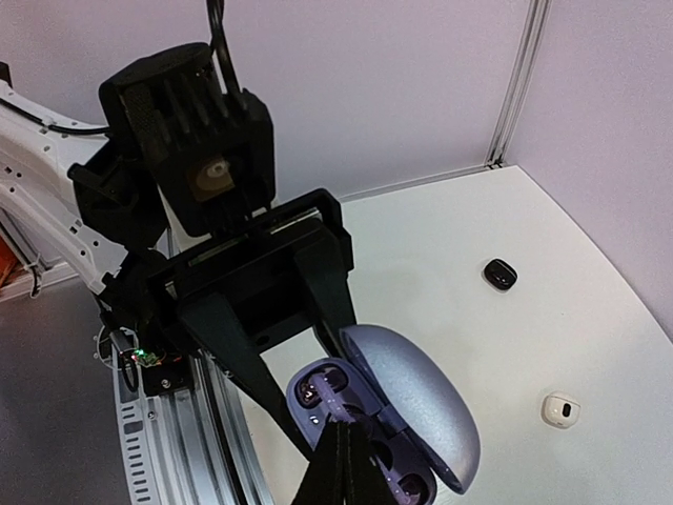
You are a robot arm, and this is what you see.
What is the depth value of the white earbud at (x=561, y=409), in meters?
0.372 m
In this picture, how far from the camera is the black earbud at (x=500, y=275), in meters?
0.524 m
Which is the more faraway one, the spot at pixel (x=382, y=422) or the spot at pixel (x=463, y=243)?
The spot at pixel (x=463, y=243)
Determine the distance from the spot at pixel (x=335, y=150) to the white earbud at (x=561, y=409). Answer in meters.
0.551 m
I'm trying to figure out if the spot at pixel (x=530, y=408) or the spot at pixel (x=621, y=200) is closer to the camera. Which?
The spot at pixel (x=530, y=408)
